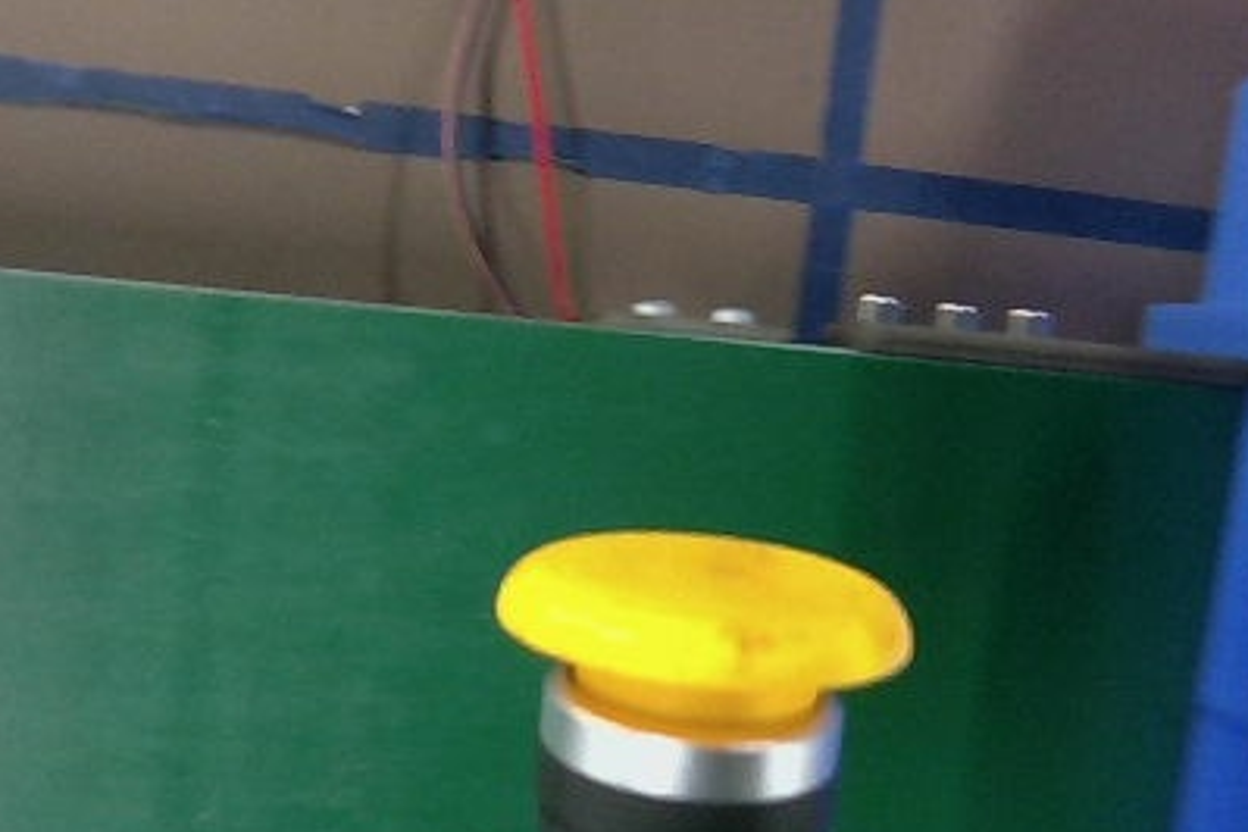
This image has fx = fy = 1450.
> From end to end, how long is the yellow-capped button at (683, 633) (inches)?
1.6 inches
> How far is the yellow-capped button at (683, 633) from where the picture was taken (inches)?
5.5 inches
